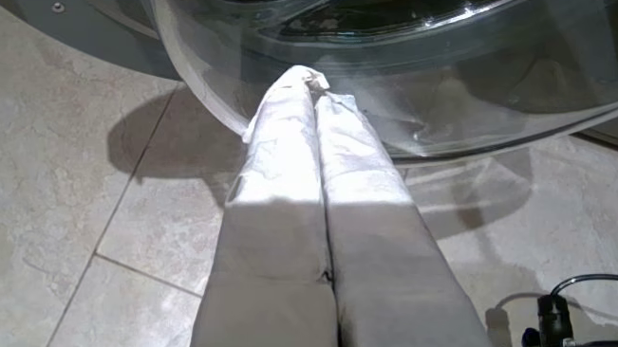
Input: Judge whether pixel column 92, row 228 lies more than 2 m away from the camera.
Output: nope
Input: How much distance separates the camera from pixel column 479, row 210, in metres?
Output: 0.79
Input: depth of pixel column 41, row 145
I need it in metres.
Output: 0.78
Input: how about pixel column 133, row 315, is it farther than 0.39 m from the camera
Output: yep
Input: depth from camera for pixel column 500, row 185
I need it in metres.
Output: 0.80
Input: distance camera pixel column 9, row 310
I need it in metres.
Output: 0.71
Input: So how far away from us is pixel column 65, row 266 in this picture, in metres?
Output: 0.73
